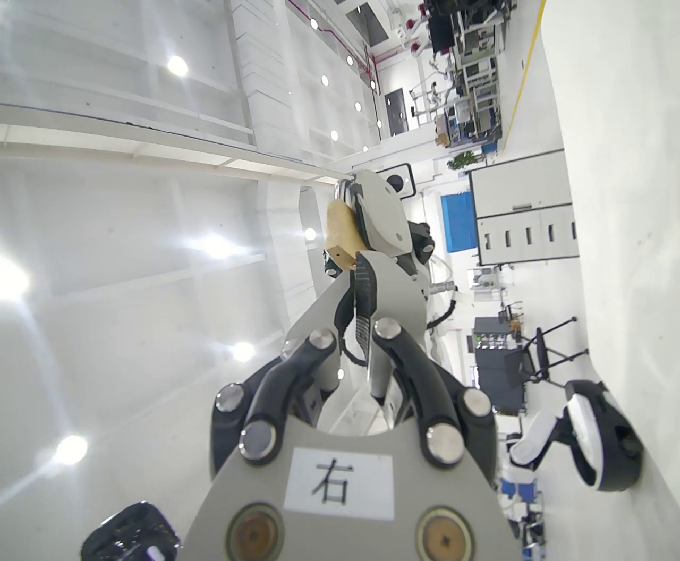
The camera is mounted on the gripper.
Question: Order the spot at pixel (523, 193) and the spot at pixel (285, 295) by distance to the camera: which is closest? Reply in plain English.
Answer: the spot at pixel (523, 193)

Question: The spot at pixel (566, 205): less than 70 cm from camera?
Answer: no

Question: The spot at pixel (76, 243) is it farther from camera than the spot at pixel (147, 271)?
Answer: no

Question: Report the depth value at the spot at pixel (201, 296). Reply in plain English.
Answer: 361 cm or so.

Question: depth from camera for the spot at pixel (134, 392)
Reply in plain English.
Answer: About 293 cm from the camera.

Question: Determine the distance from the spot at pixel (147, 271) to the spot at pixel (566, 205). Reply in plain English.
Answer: My estimate is 424 cm.

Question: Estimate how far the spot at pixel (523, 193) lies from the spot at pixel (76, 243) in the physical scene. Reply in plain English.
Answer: Estimated: 423 cm.

